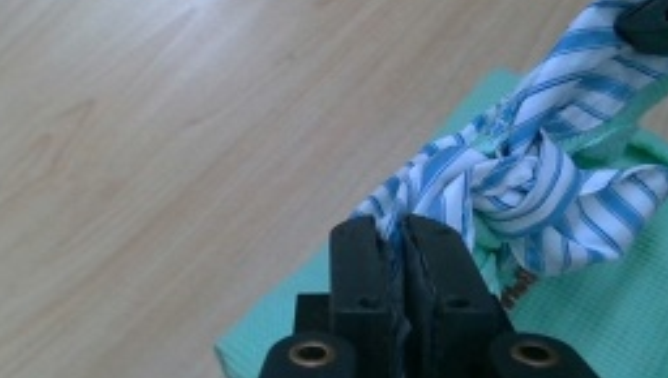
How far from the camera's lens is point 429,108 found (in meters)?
0.252

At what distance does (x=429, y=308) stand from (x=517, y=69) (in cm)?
20.9

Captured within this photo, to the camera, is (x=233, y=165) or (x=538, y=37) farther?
(x=538, y=37)

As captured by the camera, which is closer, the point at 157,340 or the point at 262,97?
the point at 157,340

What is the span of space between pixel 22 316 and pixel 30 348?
0.046 ft

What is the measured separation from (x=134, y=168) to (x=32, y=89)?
0.076 m

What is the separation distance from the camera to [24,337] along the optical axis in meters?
0.209

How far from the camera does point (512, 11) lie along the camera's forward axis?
278 mm

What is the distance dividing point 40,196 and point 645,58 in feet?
0.752

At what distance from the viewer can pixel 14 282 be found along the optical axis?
22.2 cm

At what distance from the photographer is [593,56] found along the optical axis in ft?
0.438

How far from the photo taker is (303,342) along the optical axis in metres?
0.070

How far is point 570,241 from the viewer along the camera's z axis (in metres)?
0.136

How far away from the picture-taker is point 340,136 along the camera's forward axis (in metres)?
0.247

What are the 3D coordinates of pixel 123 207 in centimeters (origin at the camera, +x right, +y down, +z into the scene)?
(-8.8, 0.8, 23.6)

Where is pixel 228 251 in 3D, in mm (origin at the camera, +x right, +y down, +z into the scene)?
(-42, 25, 222)

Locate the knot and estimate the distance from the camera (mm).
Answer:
(528, 175), 121 mm

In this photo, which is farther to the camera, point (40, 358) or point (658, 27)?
point (40, 358)

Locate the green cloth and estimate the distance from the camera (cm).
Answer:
[627, 337], 18.8 cm
